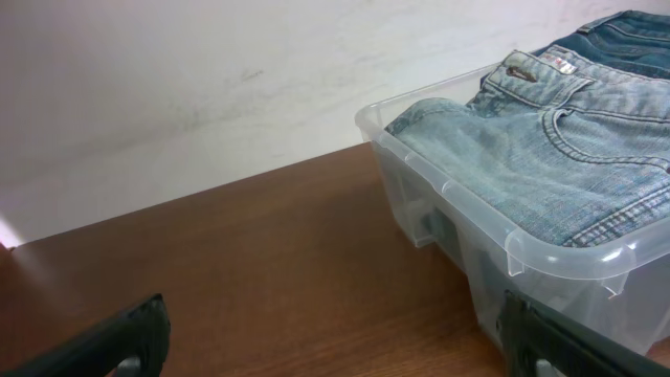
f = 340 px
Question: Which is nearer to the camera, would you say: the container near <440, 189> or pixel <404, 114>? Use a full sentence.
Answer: Comparing the container near <440, 189> and pixel <404, 114>, the smaller distance from the camera belongs to the container near <440, 189>.

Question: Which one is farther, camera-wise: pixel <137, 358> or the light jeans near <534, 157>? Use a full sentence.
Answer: Between pixel <137, 358> and the light jeans near <534, 157>, the one lying at greater depth is the light jeans near <534, 157>.

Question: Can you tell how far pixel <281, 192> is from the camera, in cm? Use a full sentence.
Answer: The range from the camera to pixel <281, 192> is 55.0 cm.

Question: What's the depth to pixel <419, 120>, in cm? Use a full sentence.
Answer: Seen from the camera, pixel <419, 120> lies at a depth of 32.2 cm.

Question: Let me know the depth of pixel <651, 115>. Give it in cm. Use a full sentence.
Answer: The z-distance from the camera to pixel <651, 115> is 22.7 cm.

